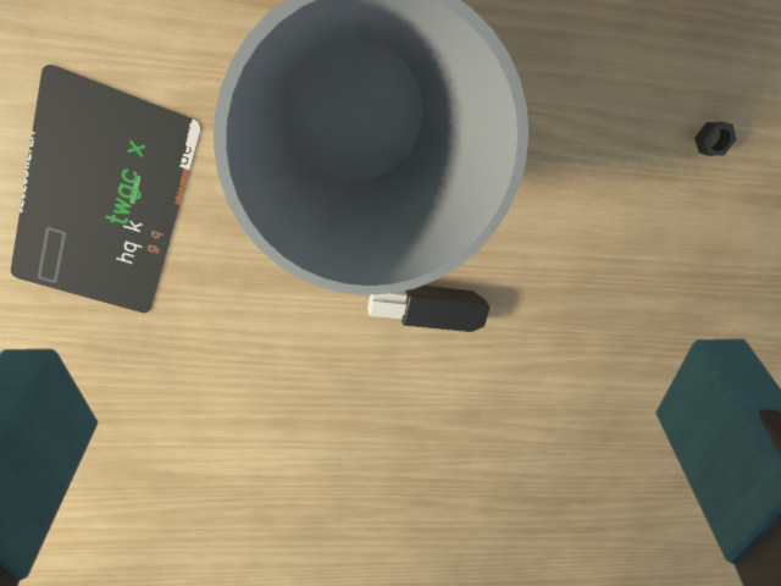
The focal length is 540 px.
how far sideways is the card from the tool tip
In centimeters, please.
Answer:
10.6 left
how far sideways is the plug from the tool tip
In centimeters, please.
Answer:
2.3 right
how far sideways is the nut from the tool tip
In centimeters, please.
Answer:
14.6 right
how far sideways is the spot at pixel (12, 307) from the tool tip
In centimeters, please.
Answer:
15.2 left
how far sideways is the spot at pixel (20, 258) from the tool tip
In centimeters, please.
Answer:
14.2 left
how far sideways is the spot at pixel (693, 97) from the tool tip
In centimeters, please.
Answer:
13.1 right
How far does the hand have to reach forward to get level with the plug in centimeters? Leave out the unit.
Answer:
11.5
